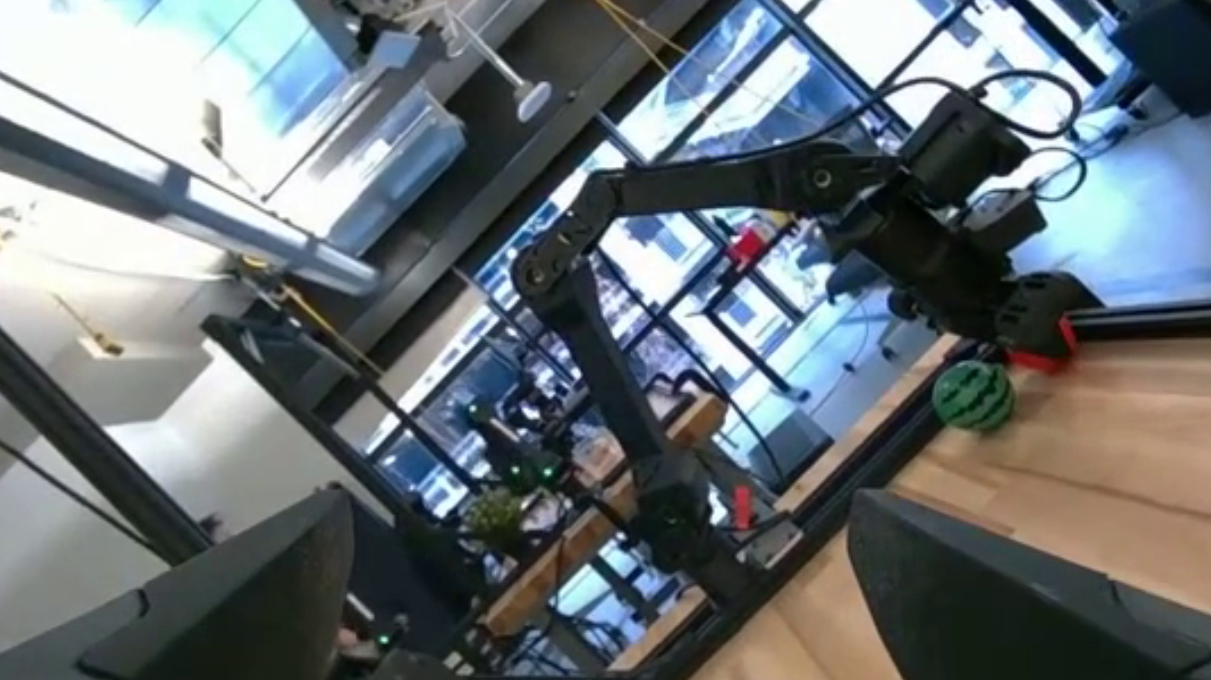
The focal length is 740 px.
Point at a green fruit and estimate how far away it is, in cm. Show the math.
Pixel: (971, 388)
Endpoints: (967, 426), (980, 364)
Span in the image = √((980 - 967)² + (426 - 364)²) = 63 px
Actual span ≈ 5.4 cm
Depth = focal length · actual span / span in the image = 740 · 5.4 / 63 = 63.4 cm
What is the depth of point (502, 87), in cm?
419.5
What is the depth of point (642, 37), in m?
4.083
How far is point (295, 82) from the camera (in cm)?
355.8
